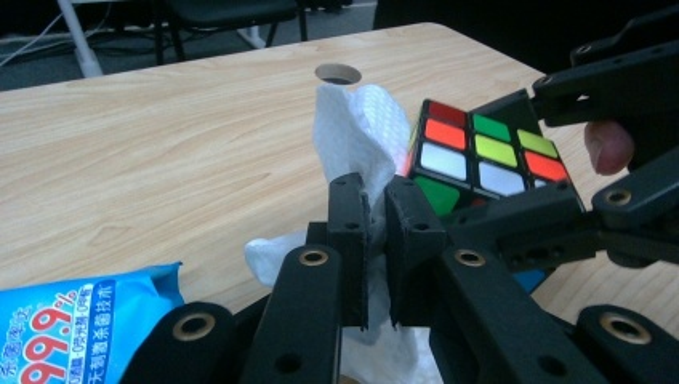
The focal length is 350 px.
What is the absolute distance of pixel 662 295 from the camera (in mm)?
209

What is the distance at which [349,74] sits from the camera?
0.385 metres

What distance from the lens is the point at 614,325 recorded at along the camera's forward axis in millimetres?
55

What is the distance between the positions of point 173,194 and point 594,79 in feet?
0.742

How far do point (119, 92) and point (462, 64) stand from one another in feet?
1.218

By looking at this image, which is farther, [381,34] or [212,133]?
[381,34]

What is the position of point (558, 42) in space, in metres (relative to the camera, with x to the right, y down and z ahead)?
(0.336, -0.232, 0.531)

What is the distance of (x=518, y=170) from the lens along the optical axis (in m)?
0.114

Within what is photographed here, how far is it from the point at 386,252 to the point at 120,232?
0.173m

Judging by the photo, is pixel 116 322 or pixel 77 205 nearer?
pixel 116 322

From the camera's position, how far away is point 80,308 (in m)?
0.103

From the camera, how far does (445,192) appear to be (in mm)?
103

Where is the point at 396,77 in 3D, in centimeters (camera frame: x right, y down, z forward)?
(6.2, -12.6, 38.0)

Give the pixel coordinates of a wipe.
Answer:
(357, 120)

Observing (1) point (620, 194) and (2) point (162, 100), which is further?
(2) point (162, 100)

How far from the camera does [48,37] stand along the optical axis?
1524 millimetres

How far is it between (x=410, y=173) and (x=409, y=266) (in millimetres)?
34

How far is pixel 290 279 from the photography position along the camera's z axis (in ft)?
0.211
